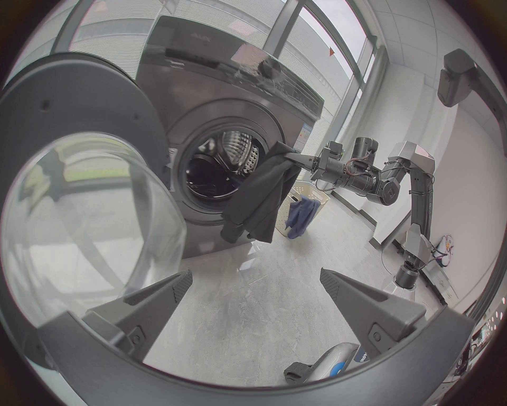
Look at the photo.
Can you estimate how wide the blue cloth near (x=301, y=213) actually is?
about 165 mm

